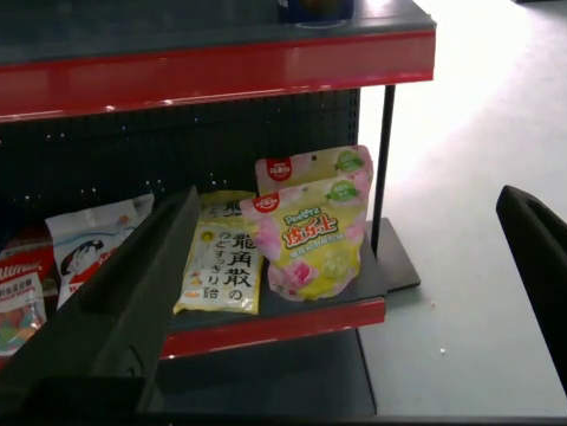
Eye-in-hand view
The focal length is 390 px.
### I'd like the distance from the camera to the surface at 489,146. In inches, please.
64 inches from the camera.

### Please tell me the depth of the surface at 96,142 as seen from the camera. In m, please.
It's roughly 0.72 meters from the lens.

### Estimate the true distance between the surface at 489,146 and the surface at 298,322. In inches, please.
About 55 inches apart.

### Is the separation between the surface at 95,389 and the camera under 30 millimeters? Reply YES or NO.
NO

